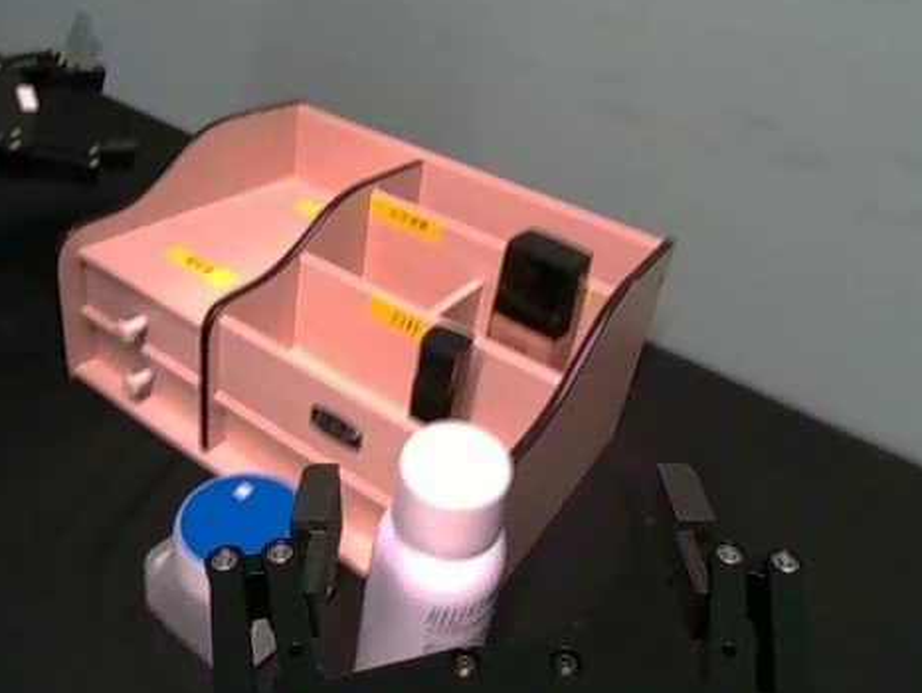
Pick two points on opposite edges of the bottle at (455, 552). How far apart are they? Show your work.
Real size ≈ 4.1 cm
Opposite edges: (377, 538), (503, 562)
Apparent size = sqrt((503 - 377)^2 + (562 - 538)^2) = 128 px
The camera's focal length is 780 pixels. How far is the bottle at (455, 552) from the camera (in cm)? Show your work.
Depth = focal length * real size / apparent size = 780 * 4.1 / 128 = 25.0 cm
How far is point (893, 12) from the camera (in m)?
0.46
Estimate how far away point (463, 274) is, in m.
0.44
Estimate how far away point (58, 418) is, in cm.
42.5
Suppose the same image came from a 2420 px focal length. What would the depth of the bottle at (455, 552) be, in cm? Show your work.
Depth = focal length * real size / apparent size = 2420 * 4.1 / 128 = 77.5 cm
